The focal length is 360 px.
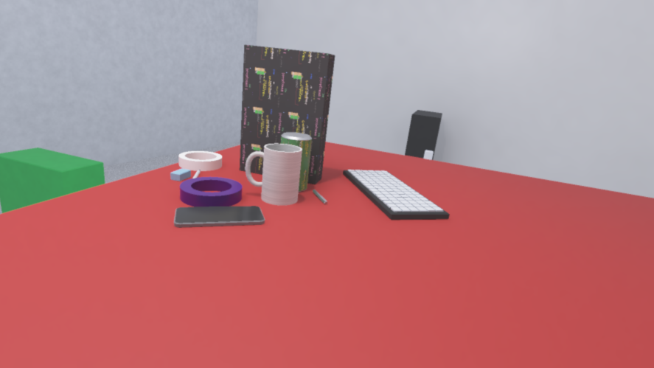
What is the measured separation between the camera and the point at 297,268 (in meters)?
0.498

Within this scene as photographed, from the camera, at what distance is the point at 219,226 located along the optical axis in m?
0.592

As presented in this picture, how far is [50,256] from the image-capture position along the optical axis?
45.9cm

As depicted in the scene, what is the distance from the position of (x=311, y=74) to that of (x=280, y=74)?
7.3cm

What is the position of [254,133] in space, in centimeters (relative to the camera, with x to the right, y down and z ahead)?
(-17.5, -12.0, 86.8)

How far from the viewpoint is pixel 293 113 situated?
2.720 ft

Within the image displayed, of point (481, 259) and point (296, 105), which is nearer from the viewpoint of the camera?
point (481, 259)

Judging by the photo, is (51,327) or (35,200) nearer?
(51,327)

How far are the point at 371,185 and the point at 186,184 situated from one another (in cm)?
40.6

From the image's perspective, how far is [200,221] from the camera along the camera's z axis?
0.584m

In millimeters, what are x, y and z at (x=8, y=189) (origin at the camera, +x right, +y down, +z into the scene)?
(-1562, 29, 1774)

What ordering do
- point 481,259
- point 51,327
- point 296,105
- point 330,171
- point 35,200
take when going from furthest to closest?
point 35,200, point 330,171, point 296,105, point 481,259, point 51,327

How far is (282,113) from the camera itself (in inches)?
32.89

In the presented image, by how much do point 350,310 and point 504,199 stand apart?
663mm

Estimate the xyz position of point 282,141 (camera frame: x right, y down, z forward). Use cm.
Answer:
(-9.6, -9.1, 77.1)

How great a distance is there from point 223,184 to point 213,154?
223 mm

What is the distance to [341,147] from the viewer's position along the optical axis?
4.316 feet

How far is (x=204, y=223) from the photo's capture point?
0.583 meters

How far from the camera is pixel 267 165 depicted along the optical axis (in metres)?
0.697

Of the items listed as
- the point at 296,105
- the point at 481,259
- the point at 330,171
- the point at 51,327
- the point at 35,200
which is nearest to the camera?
the point at 51,327

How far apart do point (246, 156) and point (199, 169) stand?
11.4 cm

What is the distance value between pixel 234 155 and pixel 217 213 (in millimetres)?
442
